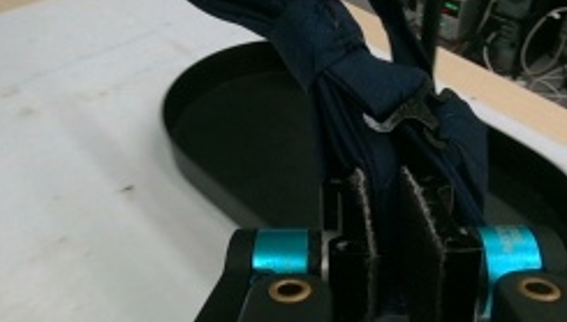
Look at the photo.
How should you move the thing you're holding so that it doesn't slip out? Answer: Keep a firm grip and lift slowly.
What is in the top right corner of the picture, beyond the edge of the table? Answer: It is a cluttered bunch of cables and electronic equipment.
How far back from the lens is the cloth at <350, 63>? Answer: 4.6 in
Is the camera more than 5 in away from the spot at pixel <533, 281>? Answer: nope
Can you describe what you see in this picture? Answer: Your gripper's black jaws are around a bunched piece of dark navy fabric above a black, round-edged tray on a white surface, with cables and equipment in the background.
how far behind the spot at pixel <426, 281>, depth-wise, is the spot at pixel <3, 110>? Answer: 12.4 in
